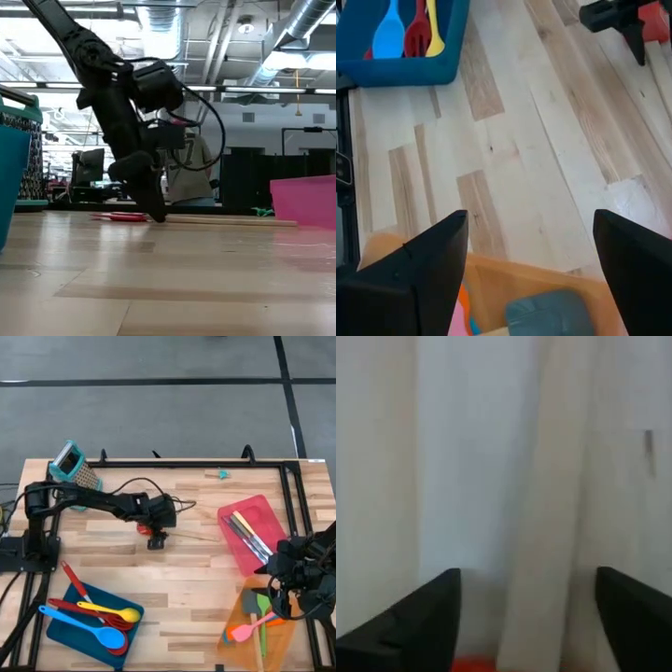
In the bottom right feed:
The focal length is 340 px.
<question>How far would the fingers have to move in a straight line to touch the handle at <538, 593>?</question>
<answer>11 millimetres</answer>
